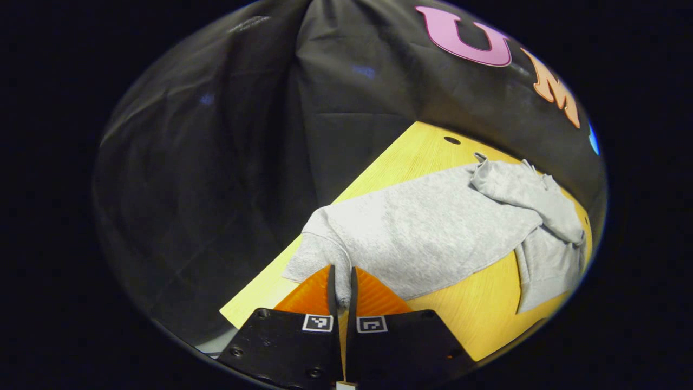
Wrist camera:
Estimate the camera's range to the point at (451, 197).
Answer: 8.6 inches
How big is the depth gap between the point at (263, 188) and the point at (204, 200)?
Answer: 6.7 inches
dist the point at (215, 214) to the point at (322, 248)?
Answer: 14.2 inches
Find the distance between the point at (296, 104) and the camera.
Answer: 17.2 inches
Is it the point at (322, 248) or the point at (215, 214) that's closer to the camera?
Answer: the point at (322, 248)
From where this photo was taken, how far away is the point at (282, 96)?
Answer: 15.2 inches
